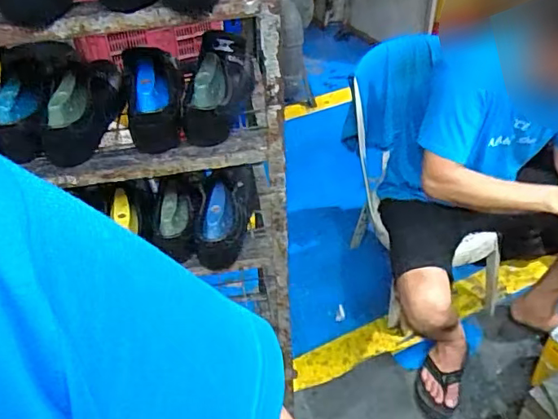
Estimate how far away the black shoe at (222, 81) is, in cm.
84.7
